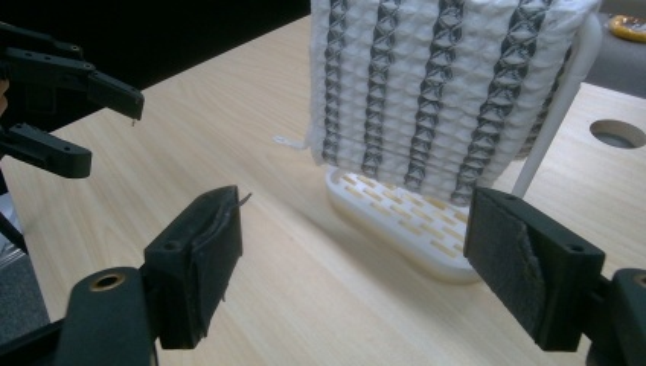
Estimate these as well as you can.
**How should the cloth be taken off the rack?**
Pinch it gently and lift it upwards.

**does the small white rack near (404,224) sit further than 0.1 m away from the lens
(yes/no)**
yes

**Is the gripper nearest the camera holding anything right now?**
No, its jaws are open and aren't gripping anything.

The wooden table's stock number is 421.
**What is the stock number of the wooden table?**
421

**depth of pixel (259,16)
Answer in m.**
around 1.222 m

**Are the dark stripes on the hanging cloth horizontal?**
No, they run up and down.

